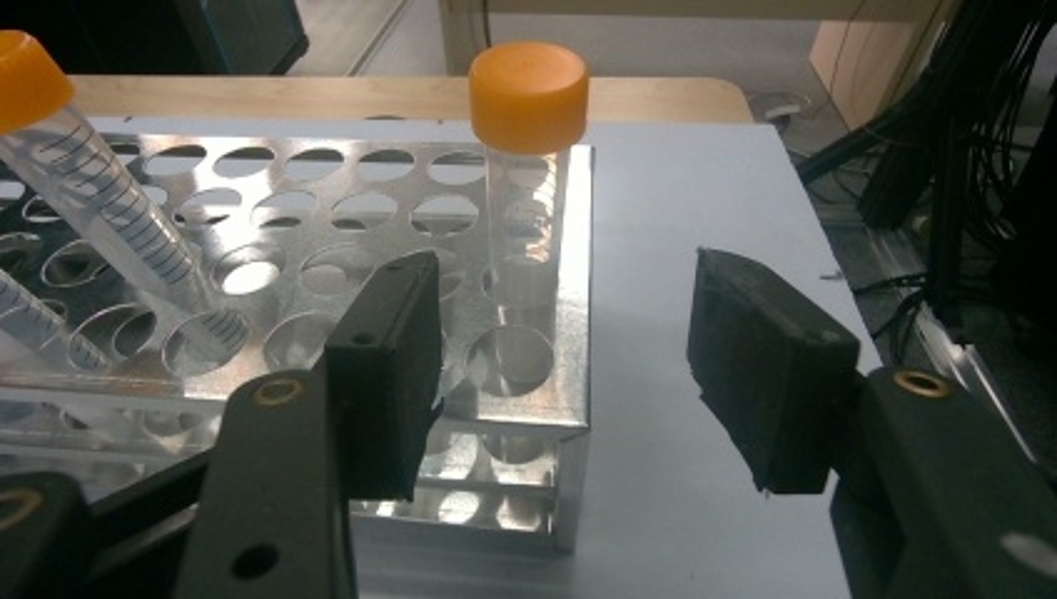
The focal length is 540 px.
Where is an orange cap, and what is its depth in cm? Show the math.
Location: (527, 73)
Endpoints: (469, 98), (587, 98)
Size in the image = 587 - 469 = 118 px
Physical size ≈ 2.0 cm
Depth = focal length * physical size / size in the image = 540 * 2.0 / 118 = 9.2 cm
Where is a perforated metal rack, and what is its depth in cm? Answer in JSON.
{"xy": [297, 210], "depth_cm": 15.4}
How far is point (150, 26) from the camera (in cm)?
123.1
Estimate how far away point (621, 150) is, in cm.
30.4
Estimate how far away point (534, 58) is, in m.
0.093
